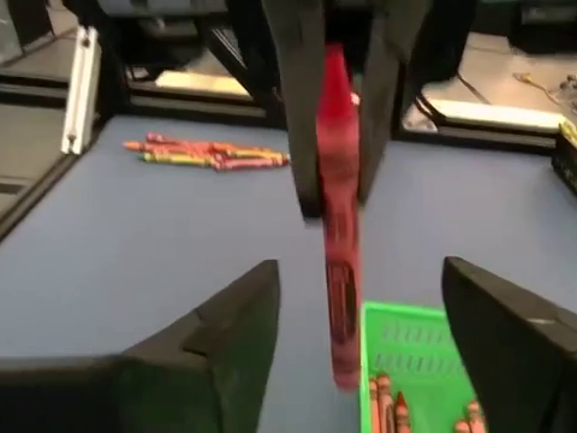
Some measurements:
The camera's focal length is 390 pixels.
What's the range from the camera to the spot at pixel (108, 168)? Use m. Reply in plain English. About 0.440 m from the camera.
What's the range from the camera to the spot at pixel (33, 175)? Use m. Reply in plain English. About 0.422 m from the camera.
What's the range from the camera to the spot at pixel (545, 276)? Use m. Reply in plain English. About 0.352 m from the camera.
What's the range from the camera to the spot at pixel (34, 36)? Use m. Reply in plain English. About 2.818 m from the camera.
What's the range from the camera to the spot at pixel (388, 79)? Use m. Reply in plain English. About 0.099 m from the camera.
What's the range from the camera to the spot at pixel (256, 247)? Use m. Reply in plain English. About 0.358 m from the camera.
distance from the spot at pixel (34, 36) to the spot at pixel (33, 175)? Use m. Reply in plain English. About 3.050 m, straight-line.
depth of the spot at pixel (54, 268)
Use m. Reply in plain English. Maybe 0.324 m.
